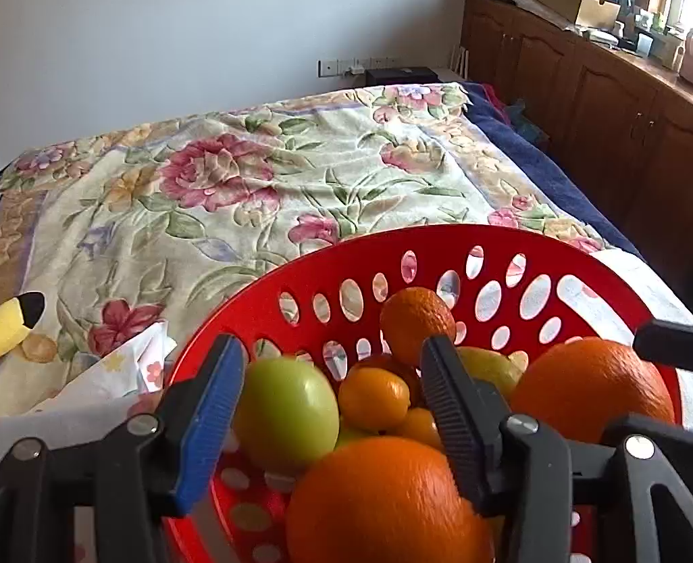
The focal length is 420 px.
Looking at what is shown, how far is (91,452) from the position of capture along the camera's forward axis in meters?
0.071

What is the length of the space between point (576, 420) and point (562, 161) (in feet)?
5.383

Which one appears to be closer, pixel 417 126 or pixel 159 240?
pixel 159 240

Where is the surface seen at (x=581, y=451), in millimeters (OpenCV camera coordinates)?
(51, 38, 75)

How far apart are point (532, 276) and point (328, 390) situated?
143 mm

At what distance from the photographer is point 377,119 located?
1.044 m

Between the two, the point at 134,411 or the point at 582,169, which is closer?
the point at 134,411

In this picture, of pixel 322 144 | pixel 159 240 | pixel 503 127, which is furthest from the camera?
pixel 503 127

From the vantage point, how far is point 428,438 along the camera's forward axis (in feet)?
0.635

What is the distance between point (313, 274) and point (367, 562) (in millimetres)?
155

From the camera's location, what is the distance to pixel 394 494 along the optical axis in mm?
124

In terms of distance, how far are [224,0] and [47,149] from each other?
0.998 m

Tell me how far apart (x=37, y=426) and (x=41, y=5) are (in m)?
1.798

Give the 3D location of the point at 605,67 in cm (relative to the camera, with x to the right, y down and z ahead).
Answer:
(91.3, -71.0, 108.9)

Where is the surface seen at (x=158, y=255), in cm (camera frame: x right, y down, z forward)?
(-34.2, -4.2, 70.1)

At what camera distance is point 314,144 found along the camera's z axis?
96.2 cm

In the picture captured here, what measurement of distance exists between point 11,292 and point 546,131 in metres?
1.833

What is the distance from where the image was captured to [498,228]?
235 mm

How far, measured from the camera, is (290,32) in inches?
62.11

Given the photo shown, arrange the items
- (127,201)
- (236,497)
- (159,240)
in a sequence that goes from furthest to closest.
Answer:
(127,201) > (159,240) > (236,497)

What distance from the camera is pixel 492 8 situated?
1.509 metres

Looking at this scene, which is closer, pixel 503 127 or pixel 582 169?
pixel 503 127

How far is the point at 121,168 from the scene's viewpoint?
871 millimetres
